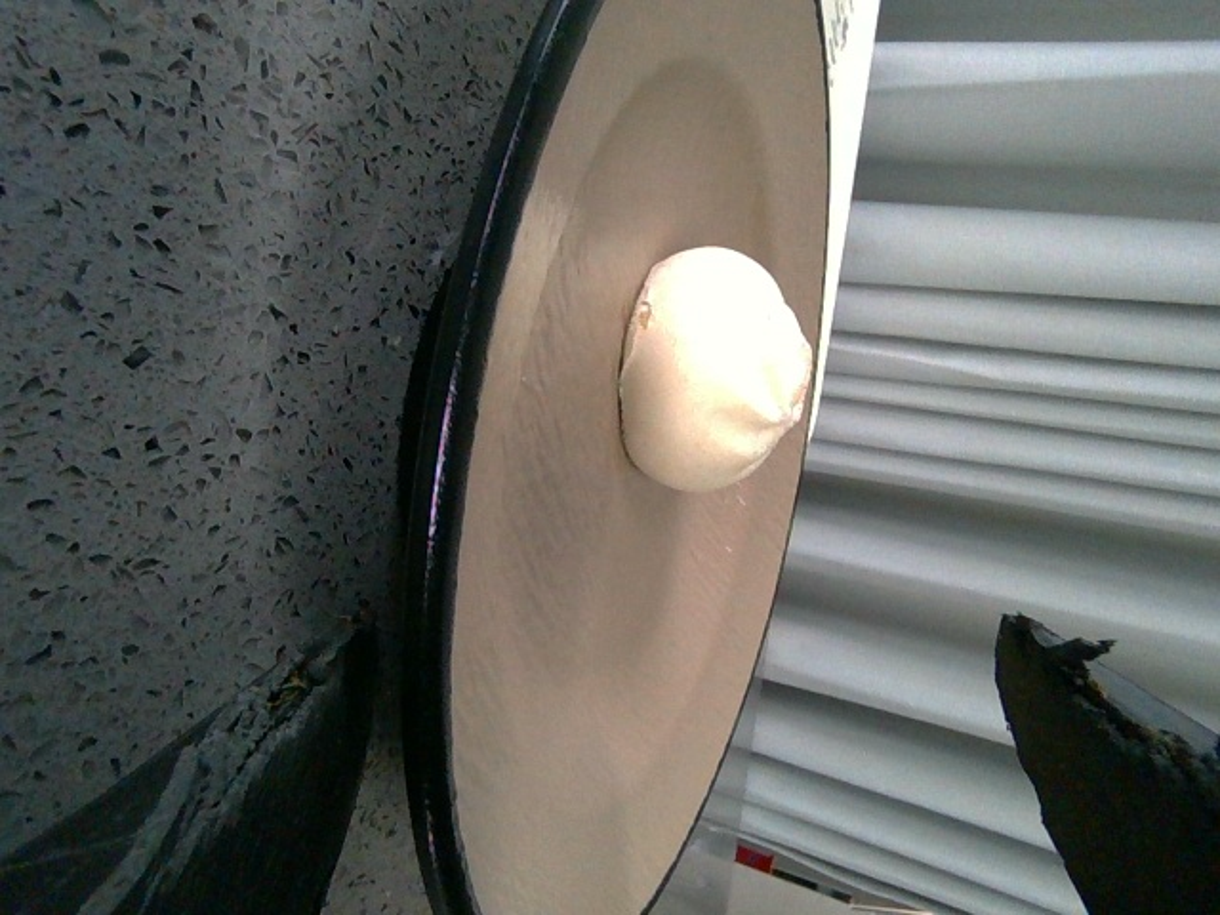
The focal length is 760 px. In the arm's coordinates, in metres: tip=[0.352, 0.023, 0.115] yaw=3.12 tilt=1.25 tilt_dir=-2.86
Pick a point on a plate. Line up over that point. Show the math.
Plate: pixel (591, 601)
Spot straight below the gripper: (289, 572)
Offset right in the image ≈ 0.077 m
Offset up in the image ≈ -0.032 m
Image right, in the arm's axes = (cos(yaw), sin(yaw)) = (cos(3.12), sin(3.12)) = (-1.000, 0.022)
Image up, in the arm's axes = (-sin(yaw), cos(yaw)) = (-0.022, -1.000)
Move = offset right · image right + offset up · image up = 0.077 · (-1.000, 0.022) + (-0.032) · (-0.022, -1.000) = (-0.076, 0.034) m
New position = tip + move = (0.352, 0.023) + (-0.076, 0.034) = (0.276, 0.057) m
Length of the move = √((-0.076)² + 0.034²) = 0.083 m
Lined up already (within 0.02 m)? 0.083 ≥ 0.02, so no
